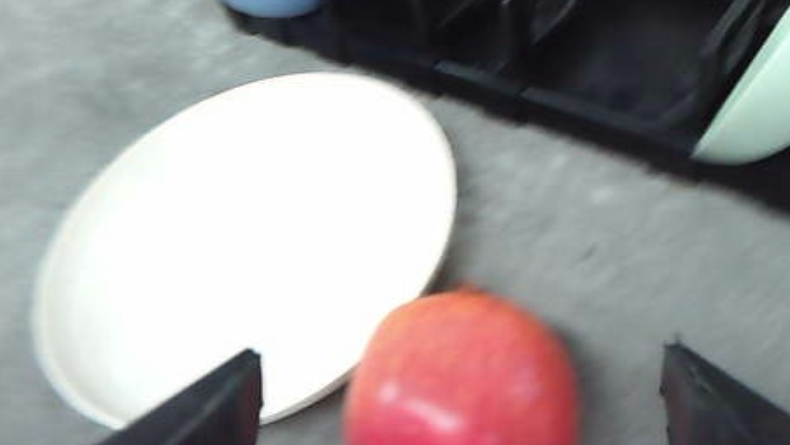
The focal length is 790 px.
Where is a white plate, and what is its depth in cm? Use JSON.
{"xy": [282, 211], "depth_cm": 40.3}
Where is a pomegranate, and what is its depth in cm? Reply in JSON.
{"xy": [463, 396], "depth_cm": 23.8}
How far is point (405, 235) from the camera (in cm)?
36.8
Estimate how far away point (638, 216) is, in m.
0.348
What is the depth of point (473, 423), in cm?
23.5
